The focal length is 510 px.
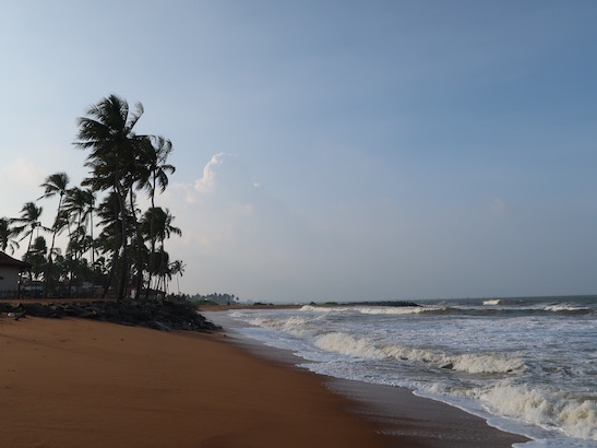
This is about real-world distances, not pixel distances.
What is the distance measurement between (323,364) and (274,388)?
450cm

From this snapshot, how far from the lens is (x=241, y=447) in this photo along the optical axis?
4.97 m

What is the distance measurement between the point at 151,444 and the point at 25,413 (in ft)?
4.61

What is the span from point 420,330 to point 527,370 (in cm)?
1182

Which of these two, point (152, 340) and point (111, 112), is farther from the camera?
point (111, 112)

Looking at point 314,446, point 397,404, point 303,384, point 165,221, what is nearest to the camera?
point 314,446

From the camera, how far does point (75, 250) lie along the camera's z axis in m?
61.6

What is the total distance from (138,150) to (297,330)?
1462 centimetres

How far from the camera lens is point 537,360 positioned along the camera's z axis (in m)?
12.4

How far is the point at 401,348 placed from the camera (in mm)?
14937

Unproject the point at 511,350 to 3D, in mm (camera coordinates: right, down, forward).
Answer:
(6158, 3647, 14464)

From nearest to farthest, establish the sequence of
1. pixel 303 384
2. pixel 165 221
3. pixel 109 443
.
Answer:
pixel 109 443 → pixel 303 384 → pixel 165 221

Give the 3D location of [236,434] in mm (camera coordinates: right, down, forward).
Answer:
(-657, 2228, 5400)

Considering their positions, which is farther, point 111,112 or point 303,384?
point 111,112

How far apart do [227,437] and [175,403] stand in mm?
1529

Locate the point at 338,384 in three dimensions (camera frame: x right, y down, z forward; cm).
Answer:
(81, 320, 1013)

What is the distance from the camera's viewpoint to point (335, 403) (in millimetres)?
8047

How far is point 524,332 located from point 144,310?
649 inches

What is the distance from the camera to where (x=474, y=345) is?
15852mm

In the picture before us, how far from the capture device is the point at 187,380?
28.1ft

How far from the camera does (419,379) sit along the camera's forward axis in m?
10.6

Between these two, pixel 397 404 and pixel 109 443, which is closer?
pixel 109 443

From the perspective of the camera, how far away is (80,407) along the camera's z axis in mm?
5619
